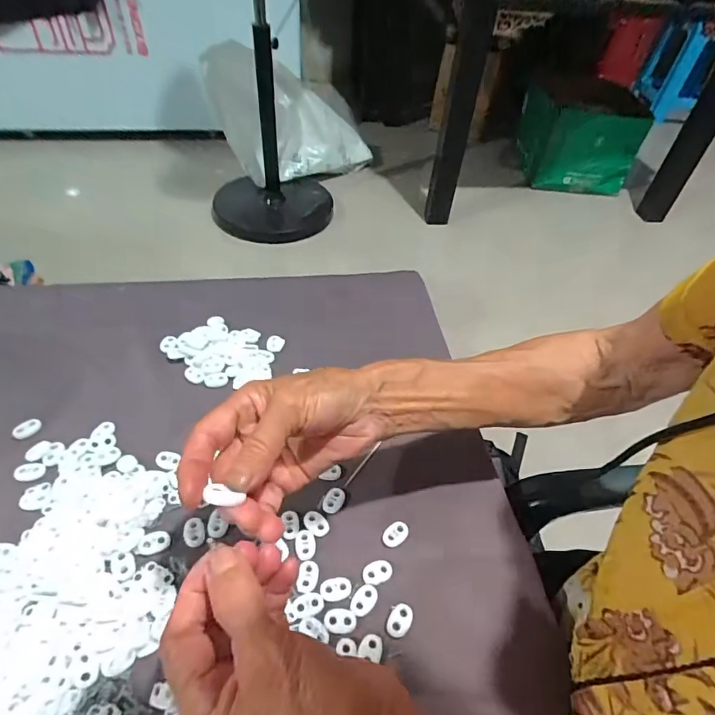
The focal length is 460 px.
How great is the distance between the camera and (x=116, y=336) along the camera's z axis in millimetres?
498

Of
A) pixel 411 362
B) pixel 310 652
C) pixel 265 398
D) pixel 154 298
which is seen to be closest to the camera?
pixel 310 652

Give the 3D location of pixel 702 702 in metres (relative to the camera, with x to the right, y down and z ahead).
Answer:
(0.172, 0.172, 0.230)

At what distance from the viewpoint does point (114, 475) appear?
0.382 m

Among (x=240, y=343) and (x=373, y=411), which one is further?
(x=240, y=343)

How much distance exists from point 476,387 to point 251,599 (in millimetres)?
200

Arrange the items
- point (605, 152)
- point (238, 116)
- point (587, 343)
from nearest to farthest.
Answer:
1. point (587, 343)
2. point (238, 116)
3. point (605, 152)

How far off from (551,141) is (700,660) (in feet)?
5.864

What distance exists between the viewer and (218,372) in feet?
1.529

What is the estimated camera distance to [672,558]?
27.0 cm

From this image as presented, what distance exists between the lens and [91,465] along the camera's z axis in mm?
385

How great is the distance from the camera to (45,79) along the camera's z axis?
5.232 feet

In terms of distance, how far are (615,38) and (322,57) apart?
1.306m

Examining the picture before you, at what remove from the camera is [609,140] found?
5.558ft

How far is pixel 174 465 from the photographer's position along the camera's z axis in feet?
1.297

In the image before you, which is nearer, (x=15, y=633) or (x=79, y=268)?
(x=15, y=633)

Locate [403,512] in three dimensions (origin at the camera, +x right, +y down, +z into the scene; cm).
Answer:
(3.8, 13.0, 38.8)

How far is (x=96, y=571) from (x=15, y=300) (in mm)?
332

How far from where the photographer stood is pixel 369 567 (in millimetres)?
350

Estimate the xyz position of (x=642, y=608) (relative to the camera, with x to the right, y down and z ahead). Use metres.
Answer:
(0.171, 0.151, 0.279)

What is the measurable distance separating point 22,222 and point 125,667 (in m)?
1.599

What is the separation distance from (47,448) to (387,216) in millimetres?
1584
